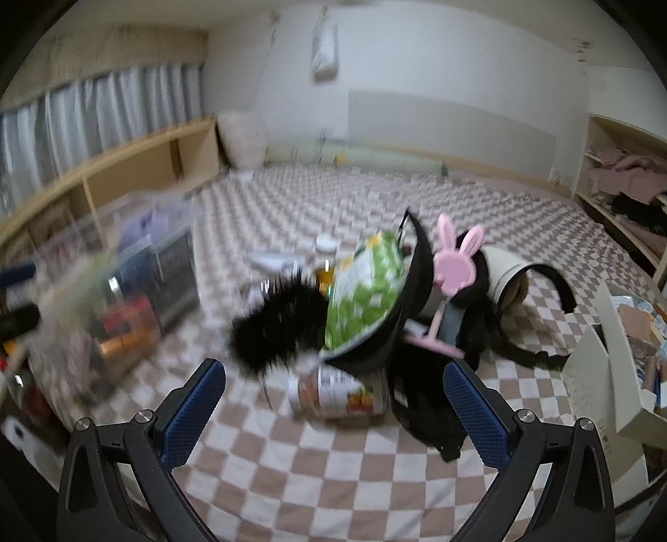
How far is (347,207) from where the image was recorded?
0.798 m

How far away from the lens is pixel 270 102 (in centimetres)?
109.3

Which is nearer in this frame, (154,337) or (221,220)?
(154,337)

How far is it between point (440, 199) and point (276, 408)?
0.889 meters

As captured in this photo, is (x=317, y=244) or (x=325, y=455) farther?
(x=317, y=244)

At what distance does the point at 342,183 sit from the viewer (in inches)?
38.69

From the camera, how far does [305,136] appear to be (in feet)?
3.949

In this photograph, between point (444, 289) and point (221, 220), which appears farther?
point (221, 220)

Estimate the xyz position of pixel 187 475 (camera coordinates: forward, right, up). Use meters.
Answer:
(0.209, -0.180, -0.229)

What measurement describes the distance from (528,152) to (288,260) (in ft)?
4.453

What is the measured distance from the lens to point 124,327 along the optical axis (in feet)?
0.977

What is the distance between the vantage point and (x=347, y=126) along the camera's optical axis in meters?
1.129

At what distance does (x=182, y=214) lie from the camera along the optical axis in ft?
1.151

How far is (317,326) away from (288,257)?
0.258 metres

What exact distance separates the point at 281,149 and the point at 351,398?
125.2 cm

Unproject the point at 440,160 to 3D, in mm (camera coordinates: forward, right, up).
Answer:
(1125, 535, 646)

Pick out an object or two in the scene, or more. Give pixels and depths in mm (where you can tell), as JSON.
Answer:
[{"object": "open cardboard box", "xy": [604, 355]}, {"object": "pink bunny brush", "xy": [452, 267], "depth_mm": 343}, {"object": "bottle", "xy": [337, 395], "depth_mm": 265}, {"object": "black backpack", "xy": [425, 409], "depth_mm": 285}]

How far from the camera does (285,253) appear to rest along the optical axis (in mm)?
598
